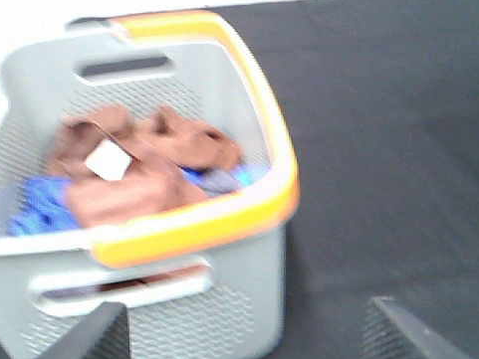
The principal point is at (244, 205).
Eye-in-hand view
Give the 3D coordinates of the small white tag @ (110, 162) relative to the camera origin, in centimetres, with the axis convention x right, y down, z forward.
-13.1, -4.2, 47.9

